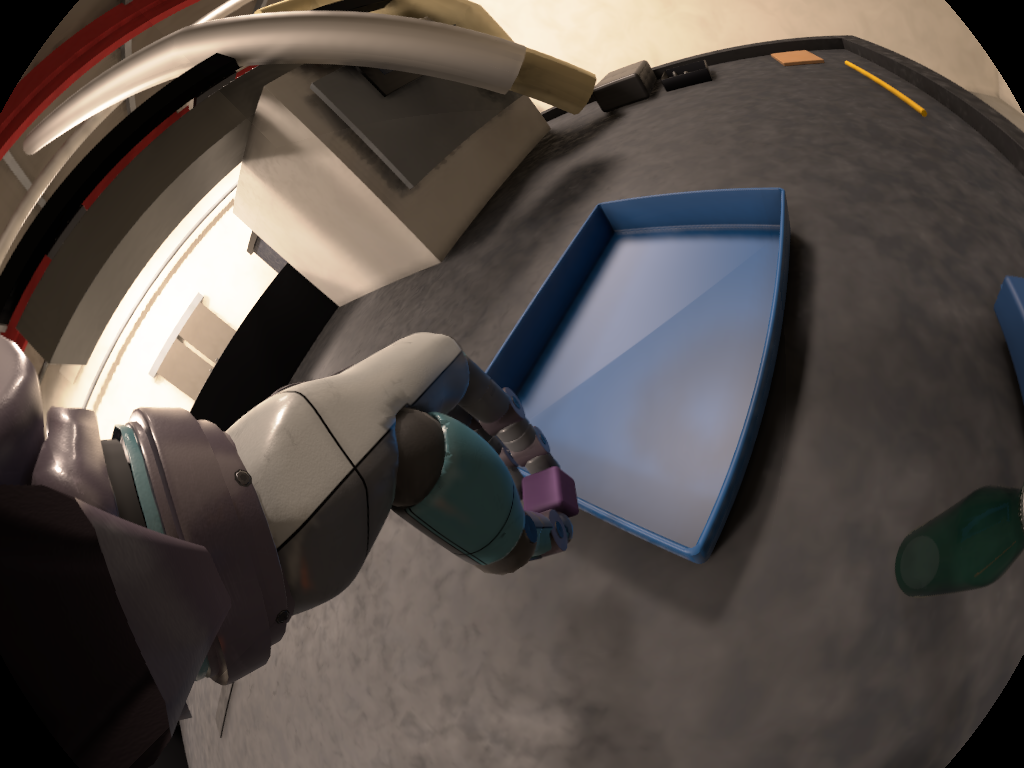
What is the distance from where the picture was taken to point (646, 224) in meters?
0.45

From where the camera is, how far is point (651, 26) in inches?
81.62

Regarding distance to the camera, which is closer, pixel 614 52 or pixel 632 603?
pixel 632 603

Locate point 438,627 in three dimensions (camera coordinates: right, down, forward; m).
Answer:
(-0.078, 0.258, 0.301)

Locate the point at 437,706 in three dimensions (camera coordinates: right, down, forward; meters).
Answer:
(-0.076, 0.327, 0.241)

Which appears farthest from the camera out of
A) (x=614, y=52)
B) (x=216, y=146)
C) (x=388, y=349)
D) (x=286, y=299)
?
(x=614, y=52)

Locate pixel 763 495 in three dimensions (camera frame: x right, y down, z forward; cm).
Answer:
(19.1, 8.5, 20.8)

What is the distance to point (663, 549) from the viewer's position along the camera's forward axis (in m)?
0.23

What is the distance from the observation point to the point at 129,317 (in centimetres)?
265.9

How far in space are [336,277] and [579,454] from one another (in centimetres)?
128.2

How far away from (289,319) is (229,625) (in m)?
1.65

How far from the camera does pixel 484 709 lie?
0.22 m

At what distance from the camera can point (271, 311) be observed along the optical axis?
1267 mm

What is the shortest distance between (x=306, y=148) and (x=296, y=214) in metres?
0.35

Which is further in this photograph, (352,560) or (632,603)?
(632,603)

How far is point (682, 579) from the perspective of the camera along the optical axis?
212 mm

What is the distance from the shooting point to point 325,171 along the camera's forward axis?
70.5cm

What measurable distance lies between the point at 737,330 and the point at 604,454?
18.0 cm

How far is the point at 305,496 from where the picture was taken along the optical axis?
0.198ft

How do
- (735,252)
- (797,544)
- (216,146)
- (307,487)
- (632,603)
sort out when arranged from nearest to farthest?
(307,487), (797,544), (632,603), (735,252), (216,146)

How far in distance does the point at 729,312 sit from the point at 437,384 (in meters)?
0.32

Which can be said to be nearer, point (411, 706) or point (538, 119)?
point (411, 706)

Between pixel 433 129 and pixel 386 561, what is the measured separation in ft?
3.33
